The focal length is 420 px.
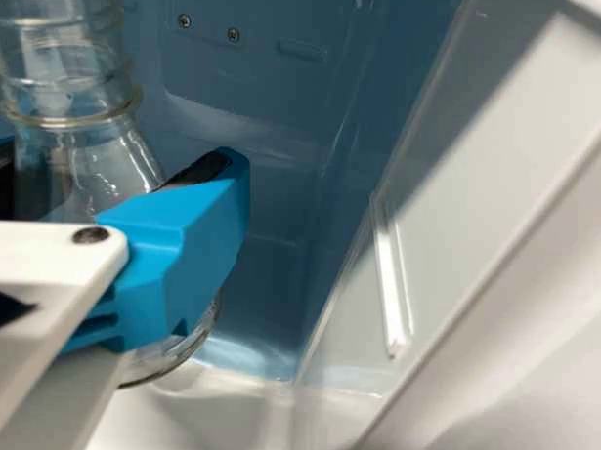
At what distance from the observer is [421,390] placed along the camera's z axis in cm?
11.8

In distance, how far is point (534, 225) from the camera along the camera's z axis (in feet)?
0.260

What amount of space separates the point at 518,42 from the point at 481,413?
0.086 m

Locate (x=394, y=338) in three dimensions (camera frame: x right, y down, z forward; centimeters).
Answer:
(2.7, 3.3, 12.4)

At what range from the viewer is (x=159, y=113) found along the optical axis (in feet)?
0.968

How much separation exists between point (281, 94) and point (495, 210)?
0.214 metres

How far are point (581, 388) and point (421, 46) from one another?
0.131m

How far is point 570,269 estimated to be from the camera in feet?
0.268

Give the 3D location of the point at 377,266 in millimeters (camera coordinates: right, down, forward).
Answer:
(27, 15, 150)

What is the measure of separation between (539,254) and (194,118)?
257mm

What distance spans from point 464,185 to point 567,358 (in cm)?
4.3

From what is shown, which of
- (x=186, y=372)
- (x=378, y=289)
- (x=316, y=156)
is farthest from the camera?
(x=316, y=156)

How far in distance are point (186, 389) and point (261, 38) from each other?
0.216 m

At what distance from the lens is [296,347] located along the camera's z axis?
280 millimetres

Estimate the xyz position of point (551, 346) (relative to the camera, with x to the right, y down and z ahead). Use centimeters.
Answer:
(5.1, 2.4, 8.8)

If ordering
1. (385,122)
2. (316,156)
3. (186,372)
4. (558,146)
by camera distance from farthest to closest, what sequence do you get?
(316,156)
(186,372)
(385,122)
(558,146)

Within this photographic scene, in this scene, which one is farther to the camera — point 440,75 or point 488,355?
point 440,75

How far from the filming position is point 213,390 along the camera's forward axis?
0.256 meters

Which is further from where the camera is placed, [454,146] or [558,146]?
[454,146]

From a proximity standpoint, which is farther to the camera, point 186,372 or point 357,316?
point 186,372

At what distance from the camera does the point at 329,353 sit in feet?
0.668

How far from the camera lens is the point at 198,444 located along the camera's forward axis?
23.4 cm

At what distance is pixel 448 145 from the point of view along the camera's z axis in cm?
12.1
